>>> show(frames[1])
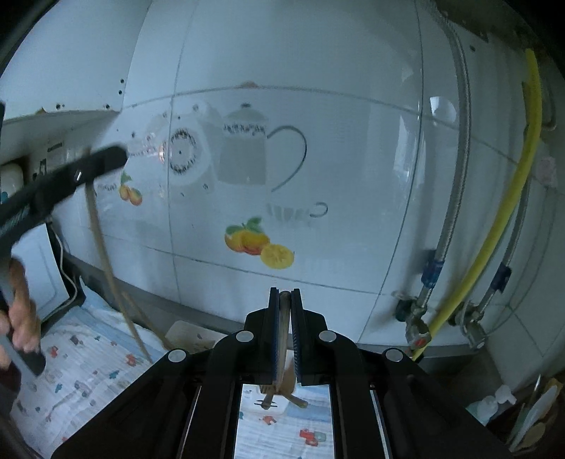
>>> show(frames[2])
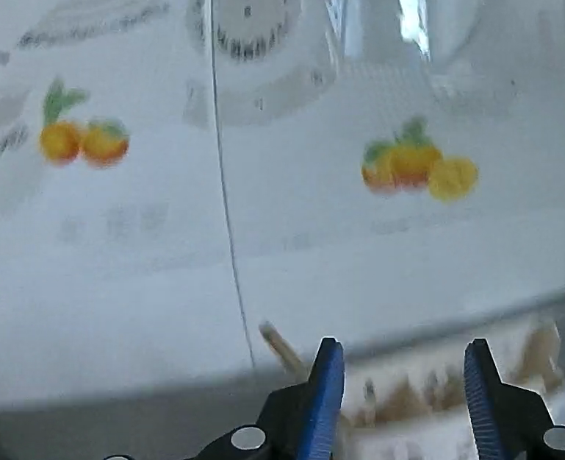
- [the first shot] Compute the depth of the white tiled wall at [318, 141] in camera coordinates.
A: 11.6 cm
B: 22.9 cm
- B
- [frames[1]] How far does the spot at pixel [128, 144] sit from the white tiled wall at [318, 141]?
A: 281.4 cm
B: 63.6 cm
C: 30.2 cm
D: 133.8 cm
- C
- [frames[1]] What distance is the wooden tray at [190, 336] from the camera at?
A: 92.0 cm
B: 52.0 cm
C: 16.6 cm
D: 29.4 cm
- D
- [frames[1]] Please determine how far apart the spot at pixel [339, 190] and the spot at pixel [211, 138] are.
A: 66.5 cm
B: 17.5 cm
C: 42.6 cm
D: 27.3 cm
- B
